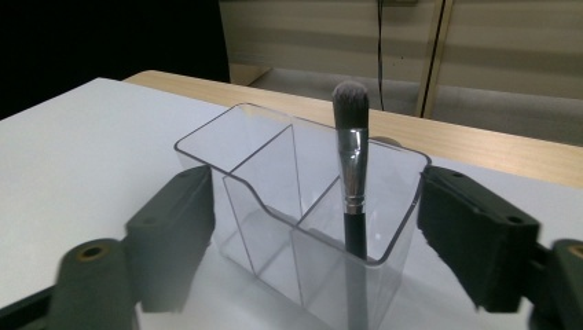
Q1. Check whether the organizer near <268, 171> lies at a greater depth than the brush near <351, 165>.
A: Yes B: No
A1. A: Yes

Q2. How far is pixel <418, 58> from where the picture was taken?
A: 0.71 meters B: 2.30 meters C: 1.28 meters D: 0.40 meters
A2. C: 1.28 meters

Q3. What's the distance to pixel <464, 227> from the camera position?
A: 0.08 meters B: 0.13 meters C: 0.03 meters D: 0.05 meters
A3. A: 0.08 meters

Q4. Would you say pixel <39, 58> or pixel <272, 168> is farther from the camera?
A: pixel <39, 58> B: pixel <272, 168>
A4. A: pixel <39, 58>

